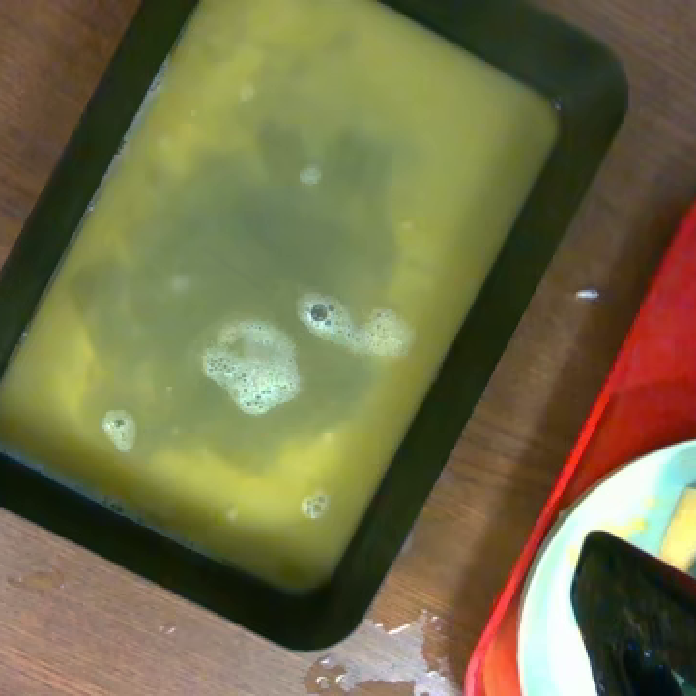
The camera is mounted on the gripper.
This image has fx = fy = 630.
### Compared with the jaws, is the red tray seen at (658,368) on the left or the right?
Right

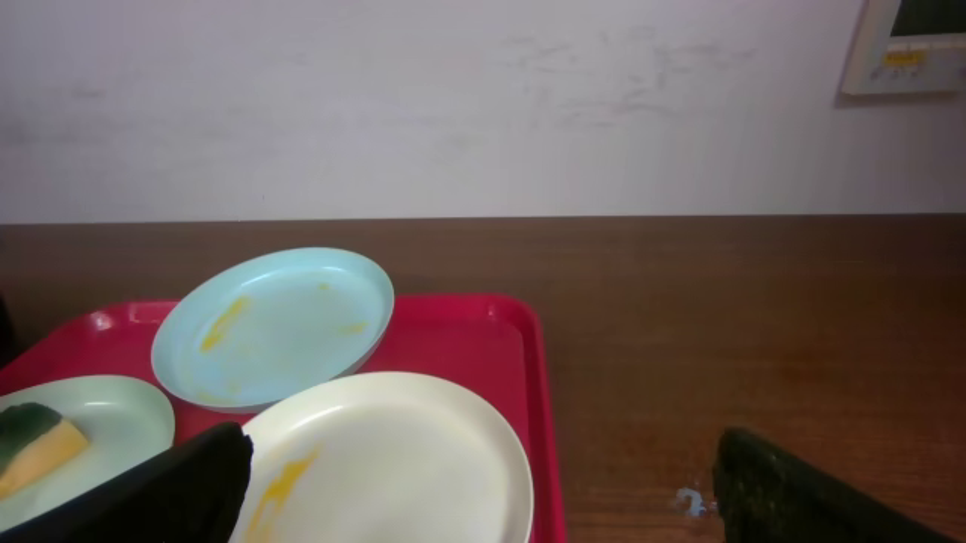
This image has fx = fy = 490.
### Compared with the jaws, is the cream plate seen at (391,451) on the left or the right?
Left

